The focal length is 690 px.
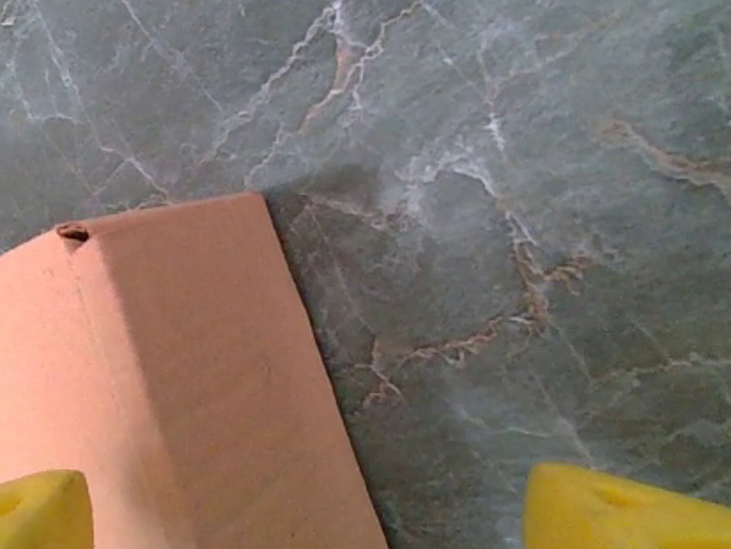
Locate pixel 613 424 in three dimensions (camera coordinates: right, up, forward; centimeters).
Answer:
(3.6, -2.2, 10.7)

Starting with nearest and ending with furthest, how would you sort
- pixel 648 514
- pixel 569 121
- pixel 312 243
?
pixel 648 514 → pixel 569 121 → pixel 312 243

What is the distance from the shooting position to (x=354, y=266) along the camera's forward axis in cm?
12.1

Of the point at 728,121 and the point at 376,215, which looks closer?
the point at 728,121

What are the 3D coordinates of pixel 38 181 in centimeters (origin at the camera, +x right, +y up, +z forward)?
(-7.7, 2.2, 15.5)

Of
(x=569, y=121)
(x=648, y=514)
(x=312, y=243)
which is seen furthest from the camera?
(x=312, y=243)

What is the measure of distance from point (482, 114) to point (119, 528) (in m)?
0.082

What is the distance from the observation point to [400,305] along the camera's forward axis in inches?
4.66

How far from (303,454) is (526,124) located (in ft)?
0.207

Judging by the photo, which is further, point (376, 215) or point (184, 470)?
point (376, 215)

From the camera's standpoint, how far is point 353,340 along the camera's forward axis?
12.4cm

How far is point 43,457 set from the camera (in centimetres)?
10.9

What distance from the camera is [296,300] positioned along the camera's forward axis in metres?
0.125

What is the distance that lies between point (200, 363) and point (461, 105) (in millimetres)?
55

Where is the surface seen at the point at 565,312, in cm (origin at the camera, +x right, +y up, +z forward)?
(2.9, -0.5, 10.6)

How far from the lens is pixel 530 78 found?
10.0 cm

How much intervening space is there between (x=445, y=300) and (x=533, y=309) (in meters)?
0.014

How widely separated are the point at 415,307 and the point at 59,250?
0.057 meters

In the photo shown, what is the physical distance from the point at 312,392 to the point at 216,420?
0.024 metres

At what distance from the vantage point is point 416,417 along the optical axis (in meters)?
0.122

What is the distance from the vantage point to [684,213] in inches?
3.76

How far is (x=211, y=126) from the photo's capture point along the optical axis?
0.128m

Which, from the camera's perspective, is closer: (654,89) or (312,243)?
(654,89)
